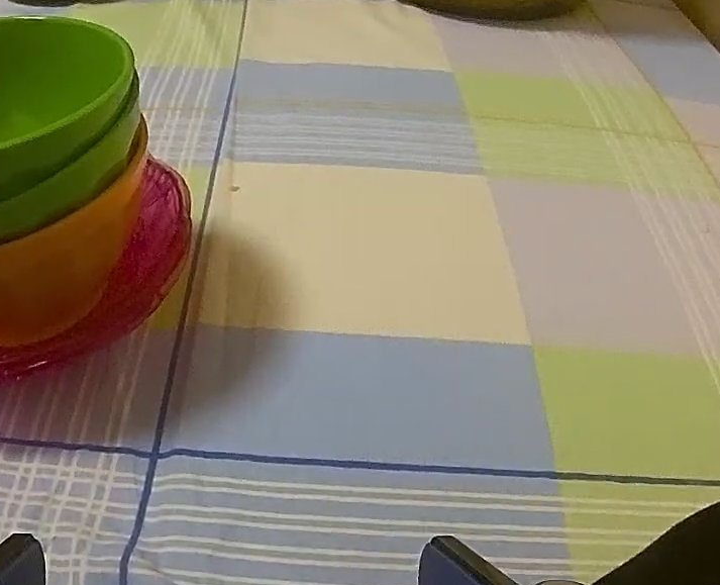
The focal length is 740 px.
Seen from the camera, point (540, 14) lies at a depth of 66 cm.
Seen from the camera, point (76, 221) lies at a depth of 28 cm.
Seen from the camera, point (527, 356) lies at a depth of 36 cm.
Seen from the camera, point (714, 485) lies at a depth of 31 cm.
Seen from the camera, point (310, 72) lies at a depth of 57 cm.
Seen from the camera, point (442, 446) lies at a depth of 32 cm.
